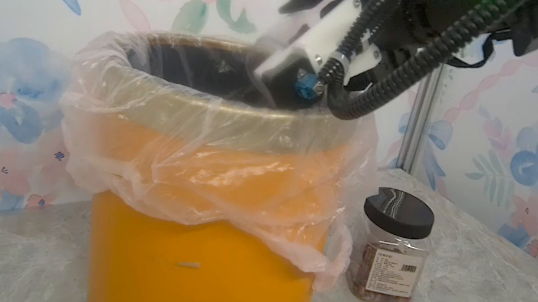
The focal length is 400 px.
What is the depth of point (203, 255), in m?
0.278
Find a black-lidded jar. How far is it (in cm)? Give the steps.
Location: (400, 219)
Endpoints: (365, 241), (427, 254)
Span in pixels = sqrt((427 - 365)^2 + (254 - 241)^2) = 63 px
True span: about 7.5 cm
Depth = focal length * true span / span in pixels = 400 * 7.5 / 63 = 47.6 cm
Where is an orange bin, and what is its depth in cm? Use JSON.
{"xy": [199, 300], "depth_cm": 29.1}
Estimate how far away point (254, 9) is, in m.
0.648
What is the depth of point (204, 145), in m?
0.244
